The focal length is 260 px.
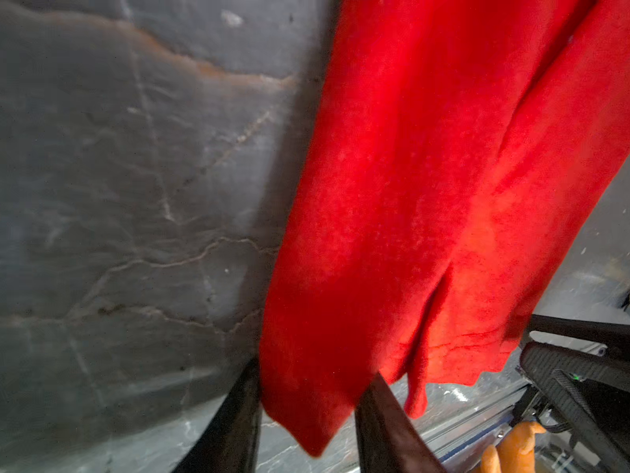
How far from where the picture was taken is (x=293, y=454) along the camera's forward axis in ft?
0.432

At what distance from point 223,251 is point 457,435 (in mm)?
302

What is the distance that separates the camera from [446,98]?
0.067 m

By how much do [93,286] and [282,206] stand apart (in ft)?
0.155

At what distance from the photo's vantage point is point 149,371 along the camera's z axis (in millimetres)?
76

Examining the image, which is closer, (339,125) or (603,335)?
(339,125)

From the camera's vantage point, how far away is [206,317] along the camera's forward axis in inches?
3.04

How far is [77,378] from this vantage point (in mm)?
66

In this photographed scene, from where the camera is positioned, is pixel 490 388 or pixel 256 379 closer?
pixel 256 379

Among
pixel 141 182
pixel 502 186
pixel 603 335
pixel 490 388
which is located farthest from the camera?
pixel 490 388

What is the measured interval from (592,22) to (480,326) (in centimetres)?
12.4

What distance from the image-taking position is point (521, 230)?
0.122m

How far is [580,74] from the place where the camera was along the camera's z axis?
0.306 feet

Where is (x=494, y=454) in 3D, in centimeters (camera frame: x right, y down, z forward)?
(23.7, 26.9, 36.7)

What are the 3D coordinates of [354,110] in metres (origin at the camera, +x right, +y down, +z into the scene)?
(0.009, -0.028, 0.062)

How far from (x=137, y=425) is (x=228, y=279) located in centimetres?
5.2

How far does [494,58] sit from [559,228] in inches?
4.95

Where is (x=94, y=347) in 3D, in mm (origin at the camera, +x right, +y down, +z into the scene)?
(-54, 26, 65)

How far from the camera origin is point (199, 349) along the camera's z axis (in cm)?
8.1

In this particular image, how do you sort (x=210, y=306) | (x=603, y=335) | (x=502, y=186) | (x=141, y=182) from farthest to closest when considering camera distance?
(x=603, y=335) > (x=502, y=186) > (x=210, y=306) > (x=141, y=182)

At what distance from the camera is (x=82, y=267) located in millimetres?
57

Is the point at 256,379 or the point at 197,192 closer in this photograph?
the point at 197,192
